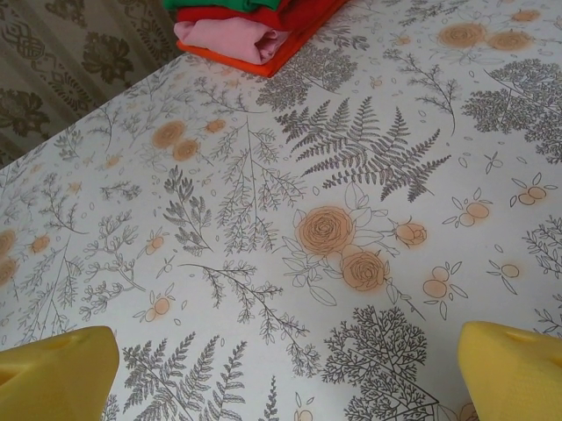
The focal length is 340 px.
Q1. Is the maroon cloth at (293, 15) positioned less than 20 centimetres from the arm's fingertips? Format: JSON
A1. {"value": false}

